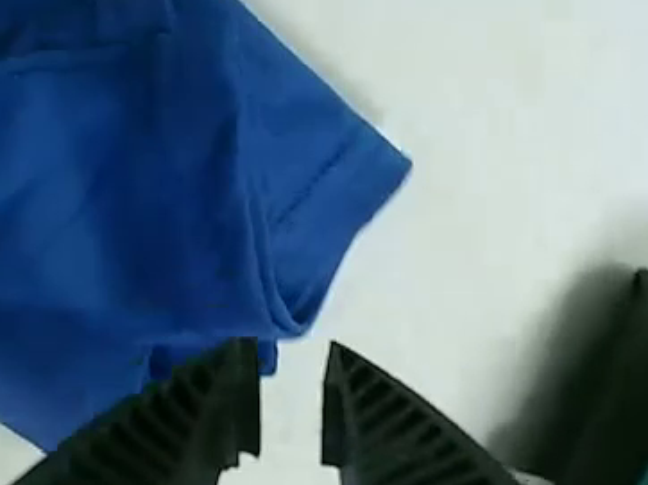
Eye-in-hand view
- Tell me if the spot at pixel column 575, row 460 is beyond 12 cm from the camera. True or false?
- true
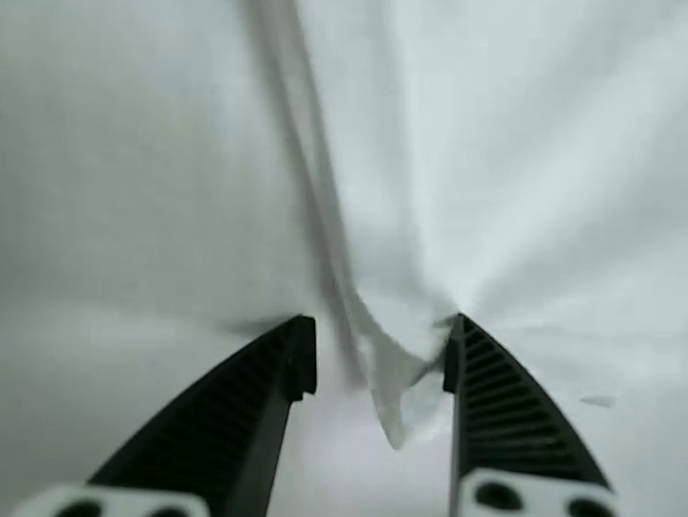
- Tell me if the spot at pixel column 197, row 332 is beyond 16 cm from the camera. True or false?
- false
